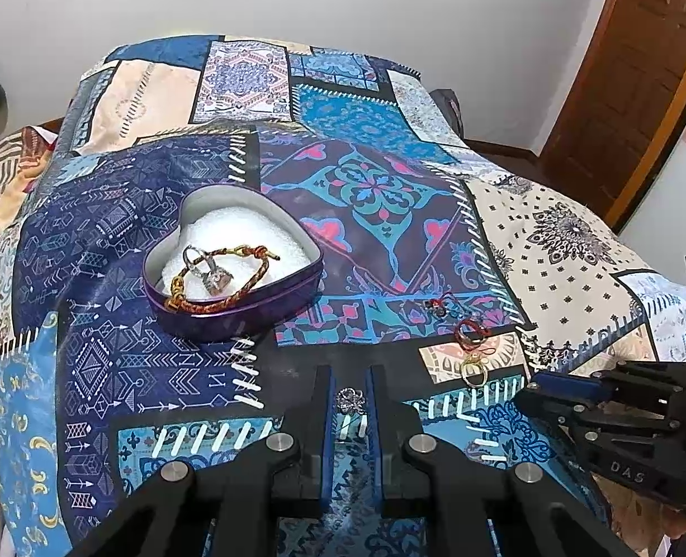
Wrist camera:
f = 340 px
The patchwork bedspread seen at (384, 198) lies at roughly 10.6 inches from the camera.
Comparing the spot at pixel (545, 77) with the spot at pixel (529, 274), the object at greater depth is the spot at pixel (545, 77).
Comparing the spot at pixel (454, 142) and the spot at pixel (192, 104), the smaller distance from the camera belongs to the spot at pixel (192, 104).
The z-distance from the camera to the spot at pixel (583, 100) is 57.4 inches.
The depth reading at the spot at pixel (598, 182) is 58.6 inches.
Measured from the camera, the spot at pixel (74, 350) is 5.9 inches away.
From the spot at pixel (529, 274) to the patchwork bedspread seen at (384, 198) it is 5.8 inches.
